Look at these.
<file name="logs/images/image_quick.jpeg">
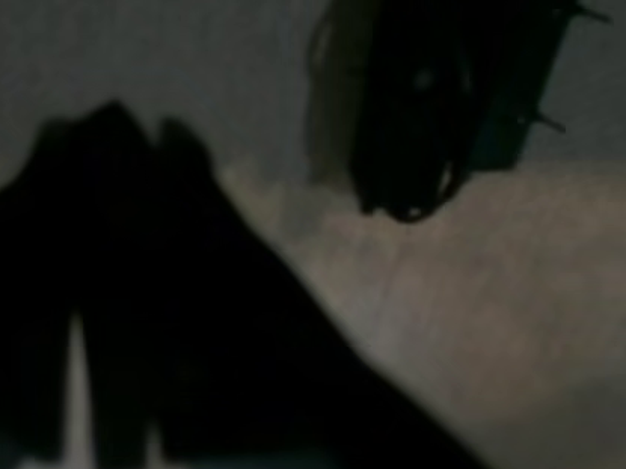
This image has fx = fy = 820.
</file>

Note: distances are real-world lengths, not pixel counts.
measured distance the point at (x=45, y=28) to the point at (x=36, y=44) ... 1.7 cm
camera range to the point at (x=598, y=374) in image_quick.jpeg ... 99.5 cm
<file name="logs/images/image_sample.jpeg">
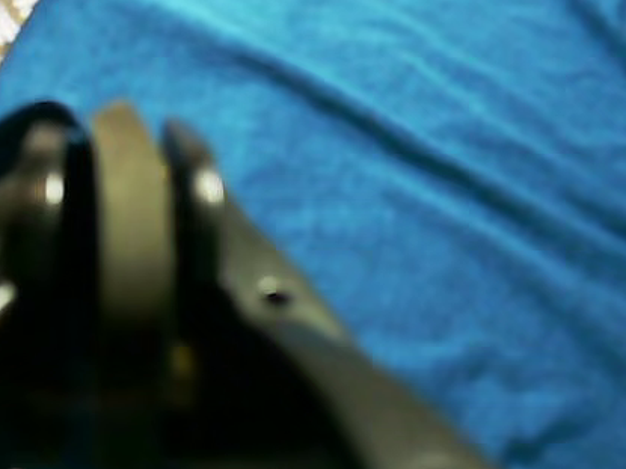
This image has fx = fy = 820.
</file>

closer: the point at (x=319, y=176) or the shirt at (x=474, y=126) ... the point at (x=319, y=176)
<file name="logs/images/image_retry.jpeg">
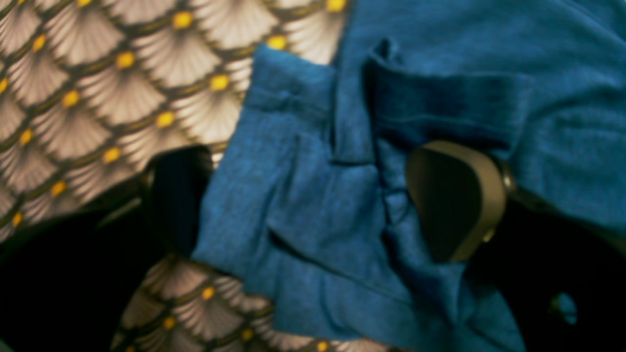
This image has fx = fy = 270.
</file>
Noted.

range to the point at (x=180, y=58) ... 11.3 cm
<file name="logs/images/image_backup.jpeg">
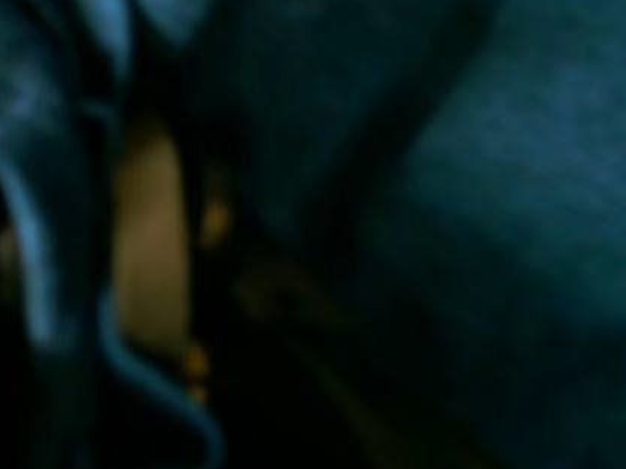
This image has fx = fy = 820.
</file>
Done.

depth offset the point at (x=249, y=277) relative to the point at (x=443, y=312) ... -4.4 cm
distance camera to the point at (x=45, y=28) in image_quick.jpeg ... 64.2 cm
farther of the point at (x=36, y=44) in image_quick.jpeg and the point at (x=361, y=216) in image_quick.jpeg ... the point at (x=361, y=216) in image_quick.jpeg
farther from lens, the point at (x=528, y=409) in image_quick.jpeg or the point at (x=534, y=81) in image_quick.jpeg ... the point at (x=528, y=409) in image_quick.jpeg
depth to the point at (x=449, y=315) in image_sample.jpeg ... 32.2 cm
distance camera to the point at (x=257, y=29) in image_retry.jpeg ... 11.2 cm
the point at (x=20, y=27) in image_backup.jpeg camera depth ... 10.1 cm
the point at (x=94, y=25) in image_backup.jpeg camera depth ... 10.5 cm
